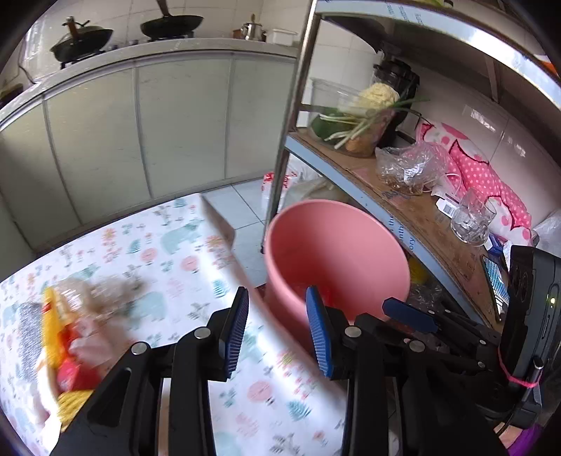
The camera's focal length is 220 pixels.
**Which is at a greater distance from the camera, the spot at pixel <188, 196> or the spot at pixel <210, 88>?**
The spot at pixel <210, 88> is further away.

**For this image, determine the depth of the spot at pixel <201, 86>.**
Close to 66.2 cm.

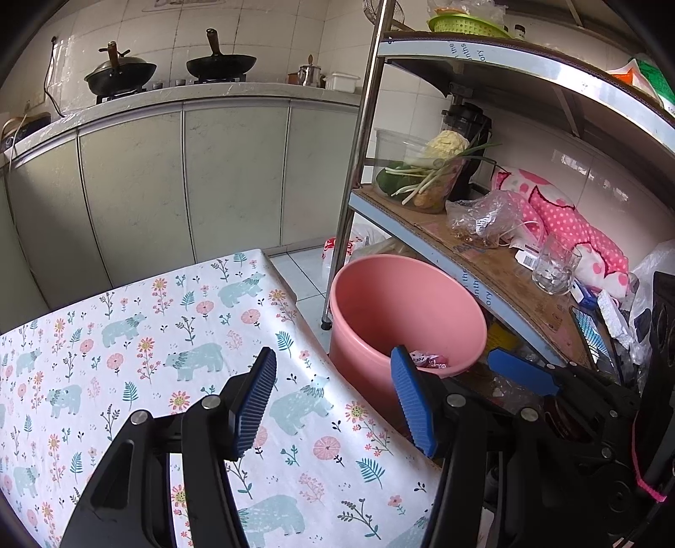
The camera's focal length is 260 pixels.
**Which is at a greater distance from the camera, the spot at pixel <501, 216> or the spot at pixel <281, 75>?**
The spot at pixel <281, 75> is further away.

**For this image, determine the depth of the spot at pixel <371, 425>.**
Close to 19.8 cm.

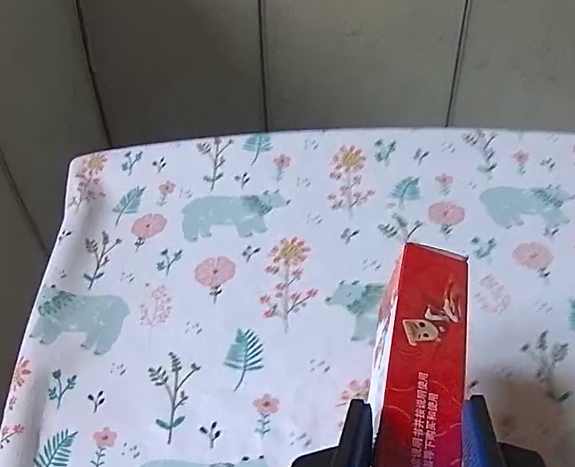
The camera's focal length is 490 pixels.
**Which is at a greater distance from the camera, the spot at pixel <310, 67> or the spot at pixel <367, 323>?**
The spot at pixel <310, 67> is further away.

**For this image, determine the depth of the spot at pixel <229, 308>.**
Close to 24.5 cm.

